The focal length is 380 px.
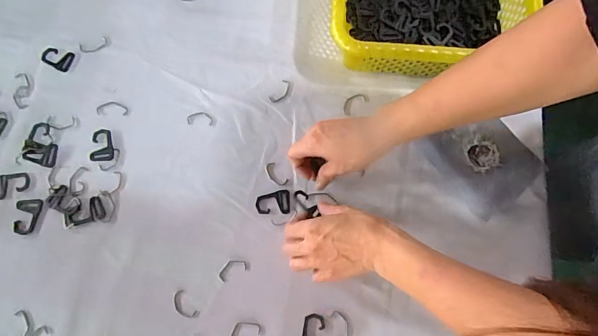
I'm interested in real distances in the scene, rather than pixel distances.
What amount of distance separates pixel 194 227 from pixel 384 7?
0.392 m

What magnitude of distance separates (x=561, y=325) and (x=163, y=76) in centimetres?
50.0

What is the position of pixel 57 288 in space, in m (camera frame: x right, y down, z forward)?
(-0.276, 0.138, 0.438)

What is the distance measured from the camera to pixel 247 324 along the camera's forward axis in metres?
0.434

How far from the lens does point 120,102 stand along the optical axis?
51.0 centimetres

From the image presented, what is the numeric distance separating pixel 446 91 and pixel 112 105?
41.4 centimetres

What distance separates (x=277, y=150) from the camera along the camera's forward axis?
493 millimetres

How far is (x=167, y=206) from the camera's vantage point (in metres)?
0.473

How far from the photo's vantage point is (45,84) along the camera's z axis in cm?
51.6

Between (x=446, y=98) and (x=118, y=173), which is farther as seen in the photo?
(x=118, y=173)

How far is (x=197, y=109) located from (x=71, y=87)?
0.571ft

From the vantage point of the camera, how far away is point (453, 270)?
0.318 metres

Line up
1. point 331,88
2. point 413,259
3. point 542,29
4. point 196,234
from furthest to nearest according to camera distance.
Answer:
point 331,88 > point 196,234 > point 413,259 > point 542,29

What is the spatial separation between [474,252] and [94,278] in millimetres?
455

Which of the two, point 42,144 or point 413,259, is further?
point 42,144

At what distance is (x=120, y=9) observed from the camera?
549mm

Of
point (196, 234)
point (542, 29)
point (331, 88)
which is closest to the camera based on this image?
point (542, 29)

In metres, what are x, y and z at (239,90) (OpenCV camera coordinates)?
(-0.080, -0.104, 0.516)

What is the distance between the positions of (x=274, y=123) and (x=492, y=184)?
0.282 m

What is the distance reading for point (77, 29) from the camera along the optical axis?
1.773 ft

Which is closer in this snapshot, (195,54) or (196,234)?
(196,234)

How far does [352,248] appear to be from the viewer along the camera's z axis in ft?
1.249

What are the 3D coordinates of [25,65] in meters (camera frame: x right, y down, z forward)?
(-0.368, -0.138, 0.518)
